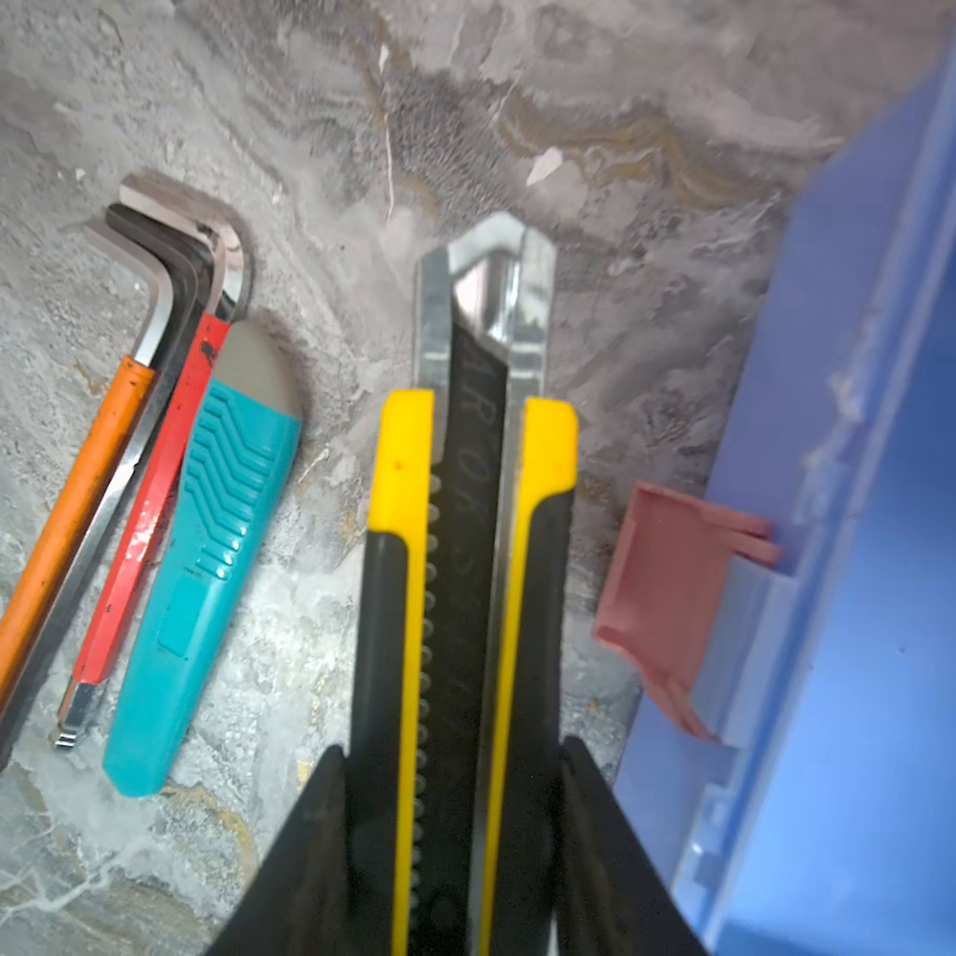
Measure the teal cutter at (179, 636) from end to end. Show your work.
True size: about 15.7 cm
Opposite edges: (128, 796), (274, 346)
Size in pixels = sqrt((274 - 128)^2 + (796 - 346)^2) = 473 px
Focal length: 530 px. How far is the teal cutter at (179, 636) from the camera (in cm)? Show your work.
Distance from the camera = focal length * true size / size in pixels = 530 * 15.7 / 473 = 17.6 cm
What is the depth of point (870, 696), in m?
0.164
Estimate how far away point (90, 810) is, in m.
0.200
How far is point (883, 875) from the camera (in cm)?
16.7
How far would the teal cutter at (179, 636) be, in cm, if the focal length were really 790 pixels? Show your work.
Distance from the camera = focal length * true size / size in pixels = 790 * 15.7 / 473 = 26.2 cm
